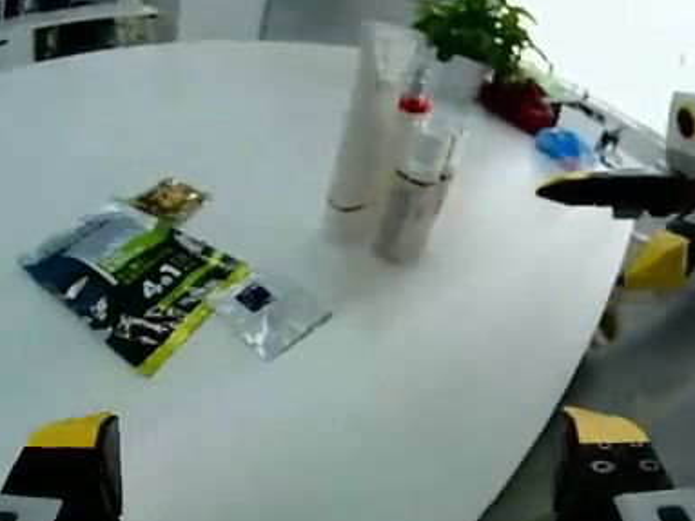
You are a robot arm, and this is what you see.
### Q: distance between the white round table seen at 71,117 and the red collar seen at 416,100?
482mm.

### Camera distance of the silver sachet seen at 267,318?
254mm.

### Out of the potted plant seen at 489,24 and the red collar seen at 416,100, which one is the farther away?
The potted plant.

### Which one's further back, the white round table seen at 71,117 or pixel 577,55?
Pixel 577,55.

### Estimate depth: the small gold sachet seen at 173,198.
331mm.

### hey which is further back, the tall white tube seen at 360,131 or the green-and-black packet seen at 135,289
The tall white tube.

